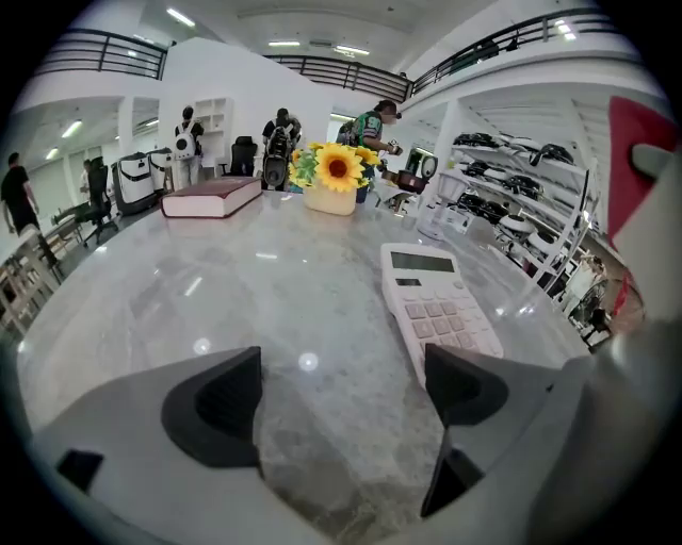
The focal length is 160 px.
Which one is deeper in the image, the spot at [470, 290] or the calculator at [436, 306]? the spot at [470, 290]
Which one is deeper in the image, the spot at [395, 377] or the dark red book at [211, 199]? the dark red book at [211, 199]
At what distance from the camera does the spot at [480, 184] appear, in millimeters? 1430 millimeters
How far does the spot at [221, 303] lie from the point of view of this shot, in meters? 0.121 meters
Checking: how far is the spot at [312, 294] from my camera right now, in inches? 6.1 inches
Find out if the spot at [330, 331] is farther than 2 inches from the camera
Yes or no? yes
